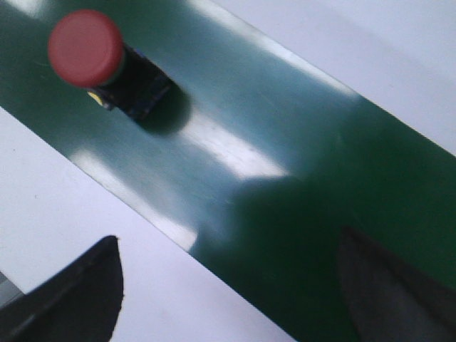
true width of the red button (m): 0.030
